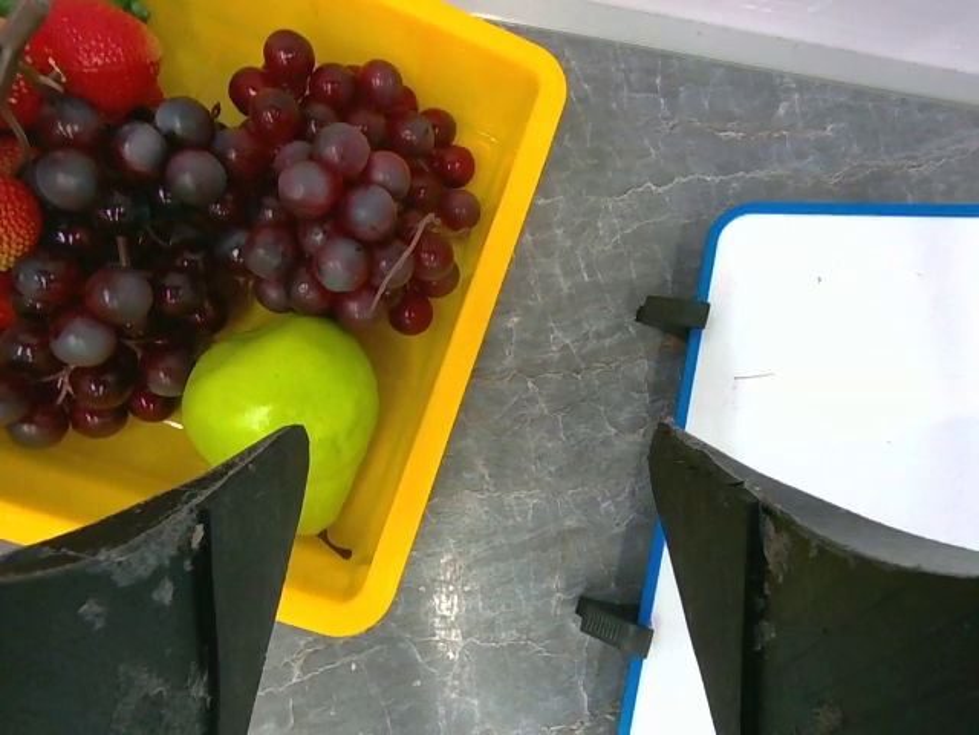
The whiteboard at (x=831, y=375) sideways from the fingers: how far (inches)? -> 6.2 in to the right or so.
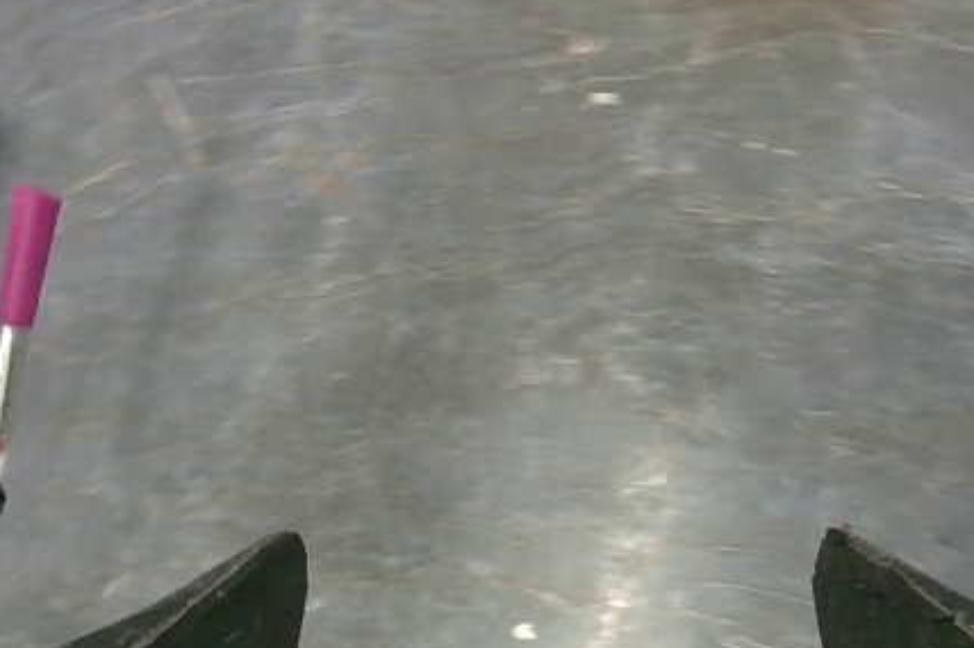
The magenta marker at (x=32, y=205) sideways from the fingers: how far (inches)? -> 5.9 in to the left or so.
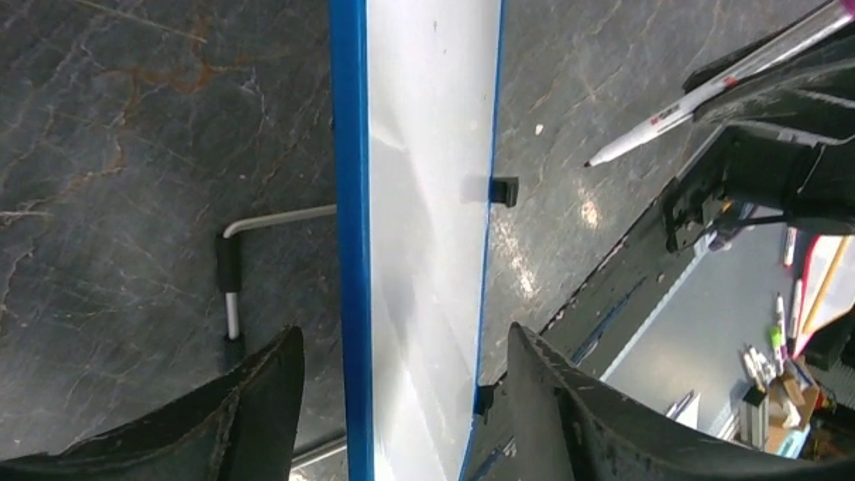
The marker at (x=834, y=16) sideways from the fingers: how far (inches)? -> 7.0 in to the right or so.
